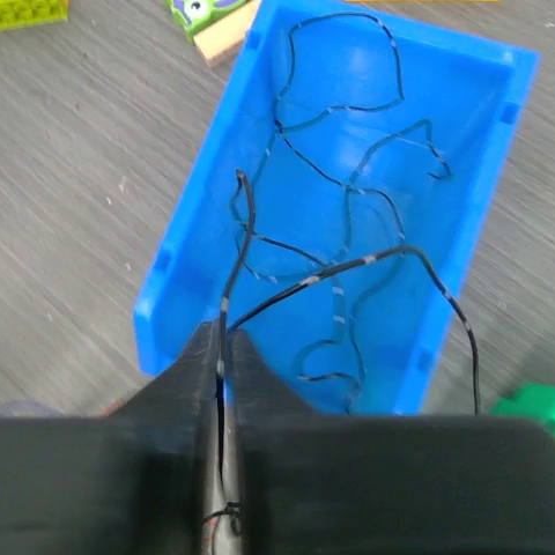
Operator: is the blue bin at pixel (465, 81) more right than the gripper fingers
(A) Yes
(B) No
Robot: (A)
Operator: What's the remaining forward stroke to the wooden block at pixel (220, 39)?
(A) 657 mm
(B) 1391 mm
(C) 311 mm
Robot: (C)
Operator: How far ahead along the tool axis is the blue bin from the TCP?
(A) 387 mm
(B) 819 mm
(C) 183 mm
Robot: (C)
